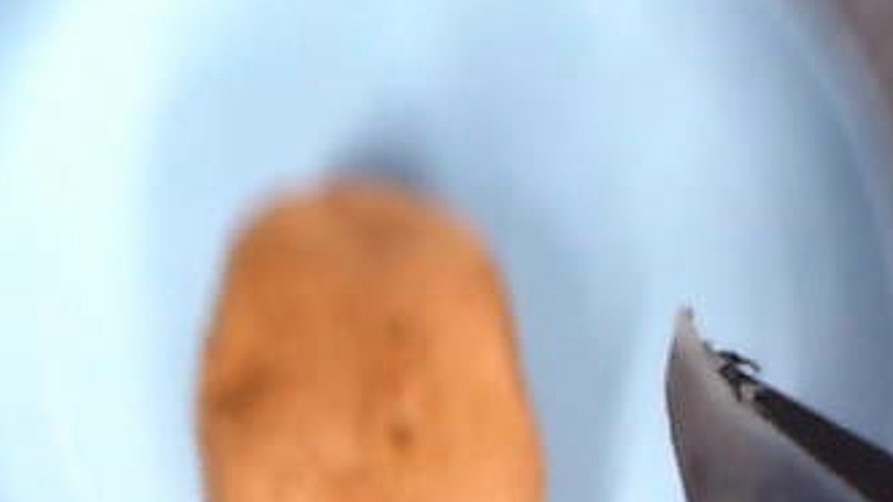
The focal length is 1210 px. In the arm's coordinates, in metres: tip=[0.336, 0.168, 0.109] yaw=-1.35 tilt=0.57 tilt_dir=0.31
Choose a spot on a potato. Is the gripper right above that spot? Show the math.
Potato: pixel (370, 470)
Spot straight below the gripper: (332, 377)
Error right in the picture ≈ 0.006 m
Error up in the picture ≈ -0.013 m
Picture right, in the arm's axes = (cos(yaw), sin(yaw)) = (cos(-1.35), sin(-1.35)) = (0.219, -0.976)
Picture up, in the arm's axes = (-sin(yaw), cos(yaw)) = (0.976, 0.219)
Move = error right · picture right + error up · picture up = 0.006 · (0.219, -0.976) + (-0.013) · (0.976, 0.219) = (-0.011, -0.009) m
Target = tip + move = (0.336, 0.168) + (-0.011, -0.009) = (0.325, 0.159) m
Distance to move = √((-0.011)² + (-0.009)²) = 0.014 m
Lined up (within 0.02 m)? 0.014 < 0.02, so yes
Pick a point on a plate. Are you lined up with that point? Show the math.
Plate: pixel (111, 174)
Spot straight below the gripper: (332, 377)
Error right in the picture ≈ -0.045 m
Error up in the picture ≈ 0.039 m
Picture right, in the arm's axes = (cos(yaw), sin(yaw)) = (cos(-1.35), sin(-1.35)) = (0.219, -0.976)
Picture up, in the arm's axes = (-sin(yaw), cos(yaw)) = (0.976, 0.219)
Move = error right · picture right + error up · picture up = -0.045 · (0.219, -0.976) + 0.039 · (0.976, 0.219) = (0.028, 0.052) m
Target = tip + move = (0.336, 0.168) + (0.028, 0.052) = (0.364, 0.220) m
Distance to move = √(0.028² + 0.052²) = 0.059 m
Lined up (within 0.02 m)? 0.059 ≥ 0.02, so no
